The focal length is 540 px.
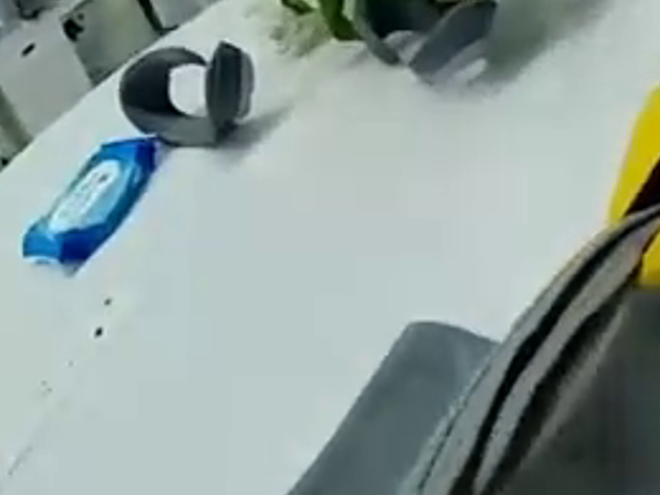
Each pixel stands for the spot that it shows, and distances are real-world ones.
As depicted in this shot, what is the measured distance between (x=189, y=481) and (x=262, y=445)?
55 mm

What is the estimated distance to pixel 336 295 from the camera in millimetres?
370

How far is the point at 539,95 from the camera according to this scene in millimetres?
467

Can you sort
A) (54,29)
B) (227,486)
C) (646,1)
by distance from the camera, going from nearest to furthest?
(227,486)
(646,1)
(54,29)

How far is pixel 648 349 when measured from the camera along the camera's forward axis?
13.0 centimetres

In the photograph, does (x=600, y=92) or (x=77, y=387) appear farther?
(x=600, y=92)

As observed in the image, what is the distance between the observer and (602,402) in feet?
0.40

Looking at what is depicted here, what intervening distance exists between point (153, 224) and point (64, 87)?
2.29m

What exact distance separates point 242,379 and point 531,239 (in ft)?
0.71

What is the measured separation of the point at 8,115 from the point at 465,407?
8.955 ft

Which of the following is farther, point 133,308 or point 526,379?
point 133,308

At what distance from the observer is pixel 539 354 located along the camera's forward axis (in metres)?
0.12

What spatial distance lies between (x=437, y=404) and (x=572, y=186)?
201 mm

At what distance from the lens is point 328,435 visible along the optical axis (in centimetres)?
29.7

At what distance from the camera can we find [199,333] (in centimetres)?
38.8

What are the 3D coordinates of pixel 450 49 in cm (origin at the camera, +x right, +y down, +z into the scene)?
(11.0, -19.4, 49.0)

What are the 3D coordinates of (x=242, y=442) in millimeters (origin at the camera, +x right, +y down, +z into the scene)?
(-57, 117, 311)

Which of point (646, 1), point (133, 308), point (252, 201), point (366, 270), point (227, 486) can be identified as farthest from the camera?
point (646, 1)

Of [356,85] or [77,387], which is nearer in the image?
[77,387]

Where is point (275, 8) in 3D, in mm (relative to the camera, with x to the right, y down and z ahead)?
(-82, -304, 644)

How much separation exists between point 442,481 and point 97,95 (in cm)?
96.0

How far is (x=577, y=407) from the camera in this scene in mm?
119

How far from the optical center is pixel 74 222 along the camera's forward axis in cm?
52.2
